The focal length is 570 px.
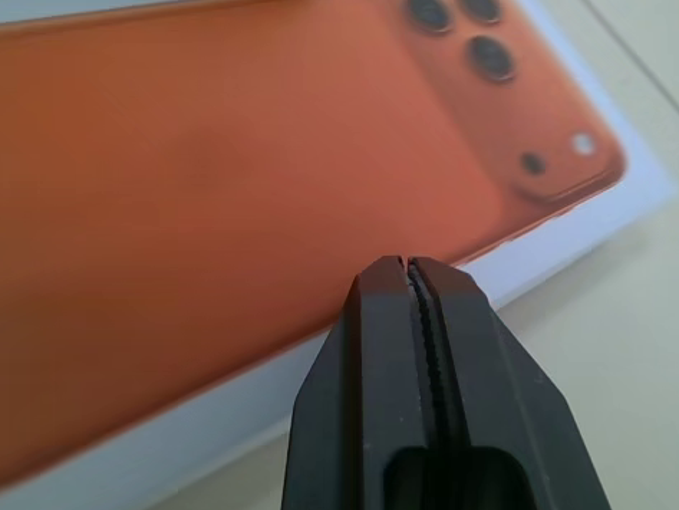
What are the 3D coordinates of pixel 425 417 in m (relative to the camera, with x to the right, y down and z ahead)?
(0.010, 0.018, 0.063)

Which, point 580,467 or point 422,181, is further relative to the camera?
point 422,181

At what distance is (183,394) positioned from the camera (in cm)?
8.7

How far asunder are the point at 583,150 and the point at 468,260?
0.181ft

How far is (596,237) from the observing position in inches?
5.40

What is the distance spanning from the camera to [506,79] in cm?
14.3

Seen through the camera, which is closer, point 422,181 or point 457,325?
point 457,325

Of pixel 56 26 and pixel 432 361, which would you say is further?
pixel 56 26

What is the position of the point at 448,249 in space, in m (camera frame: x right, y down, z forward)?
(0.022, -0.001, 0.116)

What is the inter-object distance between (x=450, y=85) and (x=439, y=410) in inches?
3.69

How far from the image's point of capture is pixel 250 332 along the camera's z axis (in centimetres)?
9.3

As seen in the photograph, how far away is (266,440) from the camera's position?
91mm

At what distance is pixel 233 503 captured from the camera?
95mm

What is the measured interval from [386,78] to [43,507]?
0.103 meters

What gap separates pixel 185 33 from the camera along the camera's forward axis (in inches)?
4.61

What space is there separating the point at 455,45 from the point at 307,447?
114mm

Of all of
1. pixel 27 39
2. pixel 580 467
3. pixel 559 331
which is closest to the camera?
pixel 580 467

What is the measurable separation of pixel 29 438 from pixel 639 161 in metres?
0.154

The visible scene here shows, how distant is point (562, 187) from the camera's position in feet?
0.452

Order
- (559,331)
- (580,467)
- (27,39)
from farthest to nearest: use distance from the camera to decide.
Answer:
(559,331), (27,39), (580,467)

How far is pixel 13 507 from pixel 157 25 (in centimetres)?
9.1

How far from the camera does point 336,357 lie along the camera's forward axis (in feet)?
0.235

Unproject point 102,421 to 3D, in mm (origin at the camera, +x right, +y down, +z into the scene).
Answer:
(-34, 24, 83)
